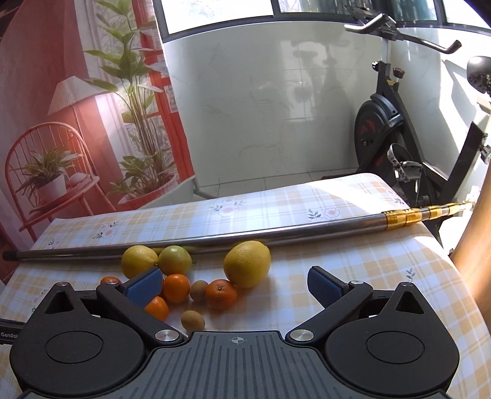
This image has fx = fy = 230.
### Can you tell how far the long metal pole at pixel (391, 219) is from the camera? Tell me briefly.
Maybe 28.5 centimeters.

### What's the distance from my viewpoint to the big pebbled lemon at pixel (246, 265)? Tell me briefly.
Close to 25.5 centimeters.

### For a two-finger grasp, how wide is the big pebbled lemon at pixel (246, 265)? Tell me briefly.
Around 5.5 centimeters, I'd say.

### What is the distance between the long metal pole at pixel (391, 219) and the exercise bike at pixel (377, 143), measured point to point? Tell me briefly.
Approximately 78.4 centimeters.

